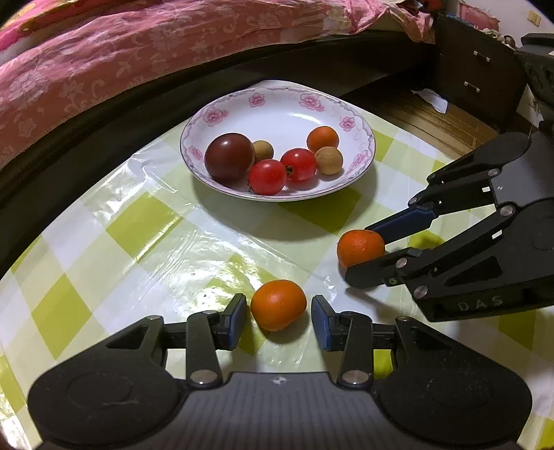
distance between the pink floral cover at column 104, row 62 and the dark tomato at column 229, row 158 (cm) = 18.0
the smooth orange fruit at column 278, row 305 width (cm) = 3.3
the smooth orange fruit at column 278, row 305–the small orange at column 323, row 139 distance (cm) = 15.4
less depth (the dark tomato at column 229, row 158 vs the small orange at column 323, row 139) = dark tomato
